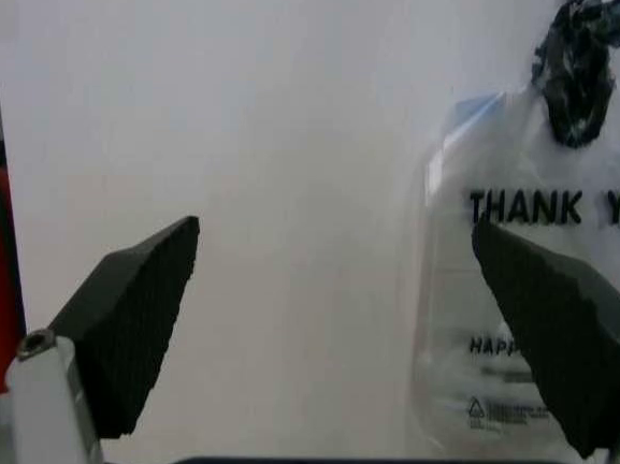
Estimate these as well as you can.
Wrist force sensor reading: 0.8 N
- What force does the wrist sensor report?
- 0.8 N
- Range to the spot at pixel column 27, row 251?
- 0.548 m
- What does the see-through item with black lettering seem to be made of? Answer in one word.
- Plastic
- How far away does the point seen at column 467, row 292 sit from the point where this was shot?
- 0.457 m
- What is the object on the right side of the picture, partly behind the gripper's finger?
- A clear bag with black printing
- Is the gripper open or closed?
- Open
